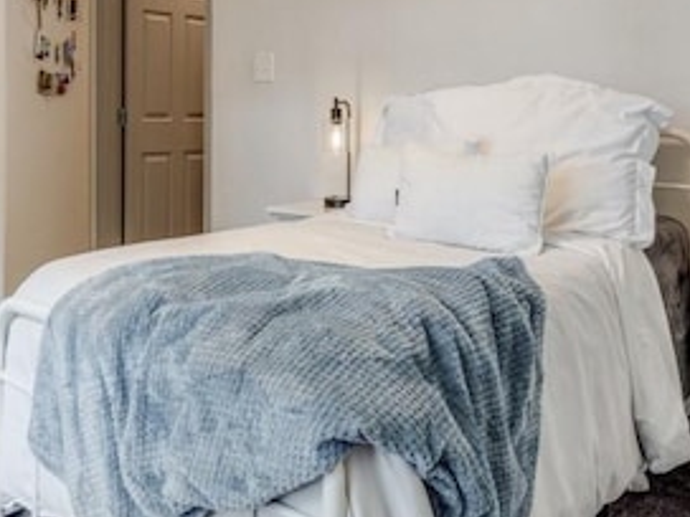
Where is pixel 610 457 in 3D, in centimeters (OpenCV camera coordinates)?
(55, 41, 193)

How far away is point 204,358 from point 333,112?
2211 mm

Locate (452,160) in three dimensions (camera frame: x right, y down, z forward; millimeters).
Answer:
(301, -293, 2372)

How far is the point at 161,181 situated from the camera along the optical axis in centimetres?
437

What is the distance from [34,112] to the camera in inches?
132

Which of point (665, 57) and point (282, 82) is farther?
point (282, 82)

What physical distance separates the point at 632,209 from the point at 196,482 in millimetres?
1615

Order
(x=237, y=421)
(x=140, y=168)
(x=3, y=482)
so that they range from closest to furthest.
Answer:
(x=237, y=421) < (x=3, y=482) < (x=140, y=168)

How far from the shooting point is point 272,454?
1.18 meters

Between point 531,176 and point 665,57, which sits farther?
point 665,57

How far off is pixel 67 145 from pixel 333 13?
4.83ft

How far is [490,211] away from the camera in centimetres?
225

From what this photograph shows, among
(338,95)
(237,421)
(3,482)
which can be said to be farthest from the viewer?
(338,95)

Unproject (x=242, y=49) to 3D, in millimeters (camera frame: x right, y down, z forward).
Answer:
(-485, -985, 3614)

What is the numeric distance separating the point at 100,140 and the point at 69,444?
9.24 ft

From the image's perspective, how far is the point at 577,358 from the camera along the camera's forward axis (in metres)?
1.82

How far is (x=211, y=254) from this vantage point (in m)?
1.84

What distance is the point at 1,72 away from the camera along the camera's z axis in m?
3.02

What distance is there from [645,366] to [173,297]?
49.3 inches

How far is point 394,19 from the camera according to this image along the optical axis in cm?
317

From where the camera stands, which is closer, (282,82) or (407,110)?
(407,110)

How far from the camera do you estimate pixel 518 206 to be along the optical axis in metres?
2.24

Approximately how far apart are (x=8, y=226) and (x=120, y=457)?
2121mm
